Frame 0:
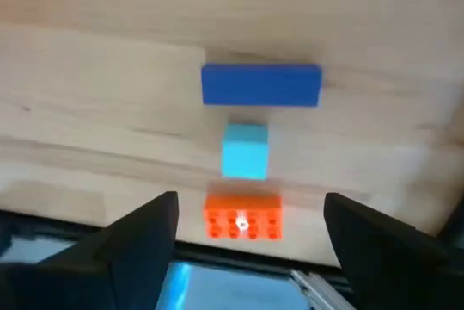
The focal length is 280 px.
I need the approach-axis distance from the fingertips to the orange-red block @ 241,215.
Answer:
99mm
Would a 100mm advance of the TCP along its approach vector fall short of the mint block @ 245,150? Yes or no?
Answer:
no
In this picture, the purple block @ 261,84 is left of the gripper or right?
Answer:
right
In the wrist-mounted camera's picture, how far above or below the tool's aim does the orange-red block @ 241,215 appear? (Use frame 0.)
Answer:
73mm down
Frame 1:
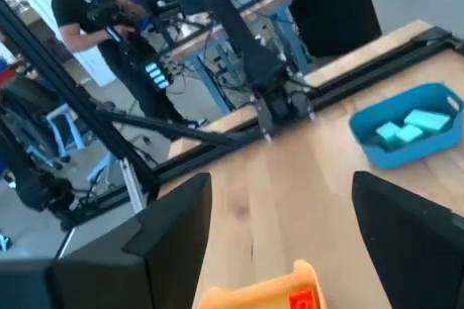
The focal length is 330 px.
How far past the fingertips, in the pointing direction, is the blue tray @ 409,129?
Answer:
364mm
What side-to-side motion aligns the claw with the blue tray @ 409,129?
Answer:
222mm to the right
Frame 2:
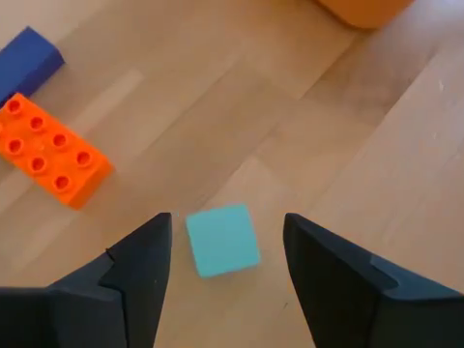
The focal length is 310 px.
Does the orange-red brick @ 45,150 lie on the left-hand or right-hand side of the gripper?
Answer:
left
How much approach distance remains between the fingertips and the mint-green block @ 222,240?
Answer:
31mm
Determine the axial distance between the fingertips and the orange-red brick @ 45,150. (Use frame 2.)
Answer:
65mm
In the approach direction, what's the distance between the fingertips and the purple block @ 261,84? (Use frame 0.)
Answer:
83mm
